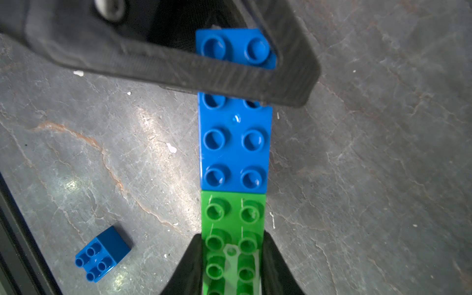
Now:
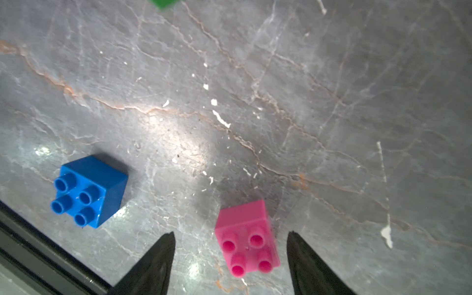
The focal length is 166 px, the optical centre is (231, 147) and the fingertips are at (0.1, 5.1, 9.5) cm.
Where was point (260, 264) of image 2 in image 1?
out of view
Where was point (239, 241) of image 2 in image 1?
out of view
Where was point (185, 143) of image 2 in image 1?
[177, 250]
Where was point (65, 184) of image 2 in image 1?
[94, 252]
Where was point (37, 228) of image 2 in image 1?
[40, 250]
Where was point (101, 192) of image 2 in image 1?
[112, 263]
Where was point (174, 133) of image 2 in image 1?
[173, 241]
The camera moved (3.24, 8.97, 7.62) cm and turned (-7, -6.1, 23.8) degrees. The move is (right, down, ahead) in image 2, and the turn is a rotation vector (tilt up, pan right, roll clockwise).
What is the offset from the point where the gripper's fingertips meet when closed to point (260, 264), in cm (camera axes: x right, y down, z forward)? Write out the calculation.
Match in image 1: out of view, so can't triangulate
Estimated depth ~ 9.0 cm
Right of the camera ~ 1.6 cm
Down from the camera ~ 6.0 cm
Offset = (right, down, depth) - fingertips = (1.6, 6.0, 9.0) - (0.1, 5.1, 9.5) = (1.5, 0.9, -0.5) cm
If I closed now, would that point be between the fingertips? yes
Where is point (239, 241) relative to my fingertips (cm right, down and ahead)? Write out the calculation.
Match in image 1: out of view, so can't triangulate
Estimated depth ~ 9.1 cm
Right of the camera ~ 0.5 cm
Down from the camera ~ 4.8 cm
Offset = (right, down, depth) - fingertips = (0.5, 4.8, 9.1) - (0.1, 5.1, 9.5) = (0.4, -0.3, -0.4) cm
If I closed now, would that point be between the fingertips? yes
